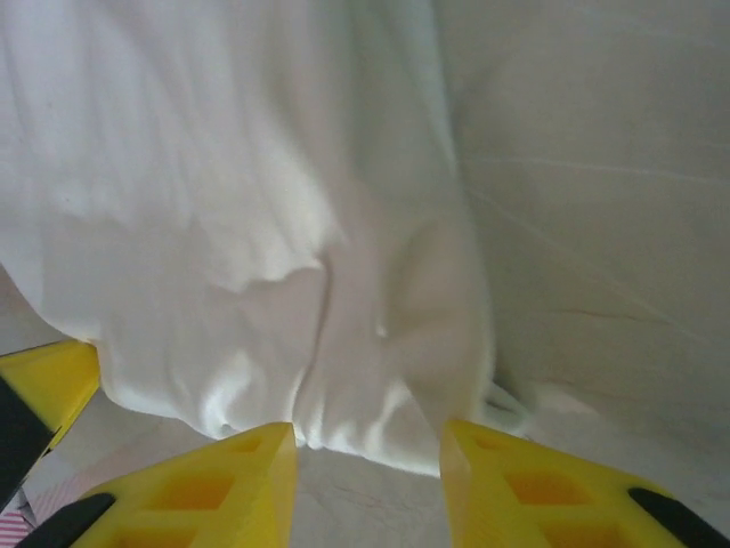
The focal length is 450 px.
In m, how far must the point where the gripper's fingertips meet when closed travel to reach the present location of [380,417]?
0.02

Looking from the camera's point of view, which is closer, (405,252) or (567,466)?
(567,466)

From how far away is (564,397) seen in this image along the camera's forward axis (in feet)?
0.32

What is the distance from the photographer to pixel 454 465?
80 mm

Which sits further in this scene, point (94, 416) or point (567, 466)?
point (94, 416)

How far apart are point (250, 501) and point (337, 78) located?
8.1cm

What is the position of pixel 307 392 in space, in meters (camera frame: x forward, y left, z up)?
(0.128, 0.015, -0.033)

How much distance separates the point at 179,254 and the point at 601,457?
0.450 feet

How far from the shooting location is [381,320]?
109 millimetres

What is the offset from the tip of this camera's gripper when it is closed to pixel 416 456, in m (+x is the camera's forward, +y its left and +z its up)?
(0.018, -0.013, -0.010)

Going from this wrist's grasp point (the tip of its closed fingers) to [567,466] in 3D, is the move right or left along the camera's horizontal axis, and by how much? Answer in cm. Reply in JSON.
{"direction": "right", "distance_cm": 3.1}

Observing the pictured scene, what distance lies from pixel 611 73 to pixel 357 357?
0.08 m

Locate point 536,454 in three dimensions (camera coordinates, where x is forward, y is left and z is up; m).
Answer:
(0.073, -0.029, -0.029)

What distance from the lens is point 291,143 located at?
10.6 cm

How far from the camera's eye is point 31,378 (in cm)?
19.1

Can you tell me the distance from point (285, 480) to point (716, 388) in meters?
0.08

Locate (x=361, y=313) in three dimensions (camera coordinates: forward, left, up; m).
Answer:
(0.113, 0.000, -0.009)

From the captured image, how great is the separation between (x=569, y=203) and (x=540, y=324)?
27mm

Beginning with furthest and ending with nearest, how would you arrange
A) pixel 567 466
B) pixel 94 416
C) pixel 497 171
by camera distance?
pixel 94 416 > pixel 497 171 > pixel 567 466

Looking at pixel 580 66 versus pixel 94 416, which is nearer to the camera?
pixel 580 66

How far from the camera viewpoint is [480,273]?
0.10 meters

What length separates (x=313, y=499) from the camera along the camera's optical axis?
170mm

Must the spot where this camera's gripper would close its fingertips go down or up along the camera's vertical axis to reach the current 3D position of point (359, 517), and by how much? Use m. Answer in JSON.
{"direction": "down", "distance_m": 0.049}

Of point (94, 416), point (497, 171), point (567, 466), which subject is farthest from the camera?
point (94, 416)

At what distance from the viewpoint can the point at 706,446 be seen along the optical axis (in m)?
0.08

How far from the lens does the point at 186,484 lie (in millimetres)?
71

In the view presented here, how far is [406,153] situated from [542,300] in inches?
1.68
